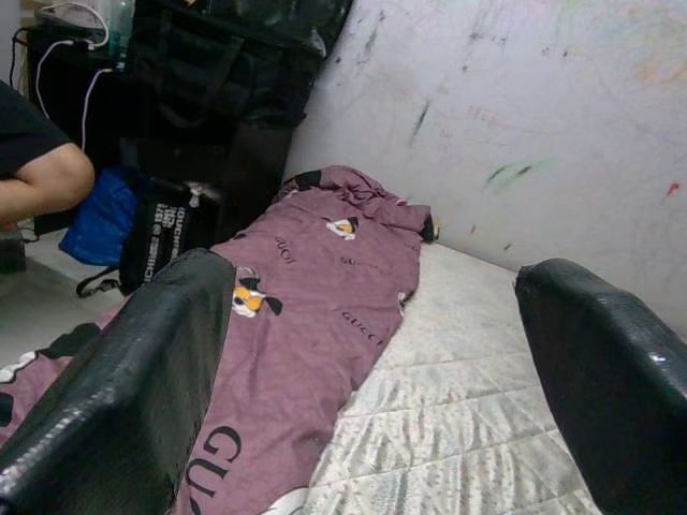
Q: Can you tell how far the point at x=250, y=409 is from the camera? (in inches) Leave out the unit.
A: 21.4
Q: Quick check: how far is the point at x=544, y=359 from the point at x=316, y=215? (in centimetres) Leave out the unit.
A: 110.2
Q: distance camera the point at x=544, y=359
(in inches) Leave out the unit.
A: 3.6
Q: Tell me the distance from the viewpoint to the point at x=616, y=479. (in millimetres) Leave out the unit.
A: 69
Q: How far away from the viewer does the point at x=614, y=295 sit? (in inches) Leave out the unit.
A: 2.9
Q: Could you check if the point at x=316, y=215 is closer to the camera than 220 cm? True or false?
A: true
